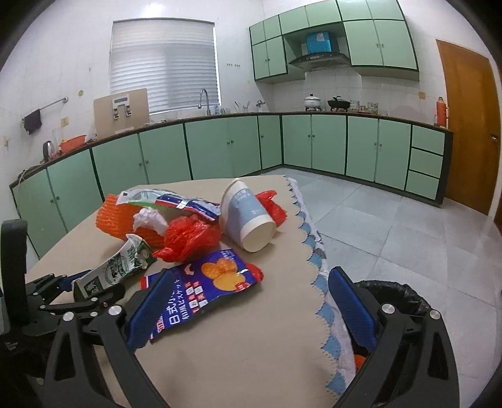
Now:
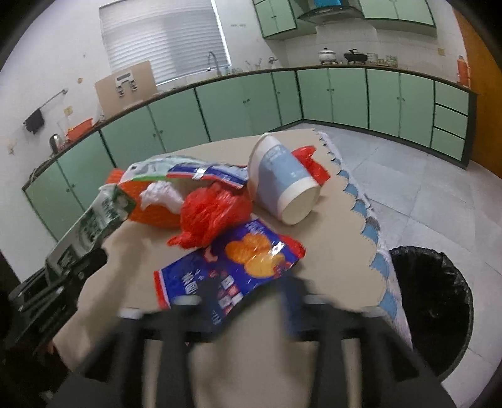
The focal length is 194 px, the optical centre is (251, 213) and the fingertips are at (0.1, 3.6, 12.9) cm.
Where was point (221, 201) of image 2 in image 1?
[197, 227]
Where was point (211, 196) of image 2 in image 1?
[189, 223]
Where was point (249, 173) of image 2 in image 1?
[221, 210]
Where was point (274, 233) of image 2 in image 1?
[241, 261]
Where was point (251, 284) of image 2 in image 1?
[216, 294]
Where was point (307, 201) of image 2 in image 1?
[264, 234]
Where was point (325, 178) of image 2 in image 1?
[282, 217]
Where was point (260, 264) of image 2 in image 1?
[225, 281]
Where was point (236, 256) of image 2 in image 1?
[208, 273]
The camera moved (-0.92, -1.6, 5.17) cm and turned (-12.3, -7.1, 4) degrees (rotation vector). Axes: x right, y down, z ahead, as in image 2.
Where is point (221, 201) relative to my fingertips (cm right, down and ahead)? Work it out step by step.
In image 1: (197, 227)
Lens distortion: too large to triangulate
Estimated depth: about 15.5 cm
Right of the camera = (x - centre x) * depth / focal length = (221 - 251) * 15.5 / 194 = -2.4 cm
Down from the camera = (y - centre y) * depth / focal length = (201 - 213) * 15.5 / 194 = -1.0 cm
From the fingertips = (right, down, depth) - fingertips = (-2.4, -1.0, 15.5) - (0.1, 3.6, 12.9) = (-2.5, -4.6, 2.6) cm
Would closing now pinch that exact spot? no
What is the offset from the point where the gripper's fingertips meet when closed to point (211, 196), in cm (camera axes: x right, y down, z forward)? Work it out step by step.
In image 1: (189, 223)
Lens distortion: too large to triangulate
Estimated depth: about 16.4 cm
Right of the camera = (x - centre x) * depth / focal length = (211 - 251) * 16.4 / 194 = -3.4 cm
Down from the camera = (y - centre y) * depth / focal length = (196 - 213) * 16.4 / 194 = -1.4 cm
From the fingertips = (right, down, depth) - fingertips = (-3.4, -1.4, 16.4) - (0.1, 3.6, 12.9) = (-3.5, -5.0, 3.5) cm
Would closing now pinch that exact spot? no
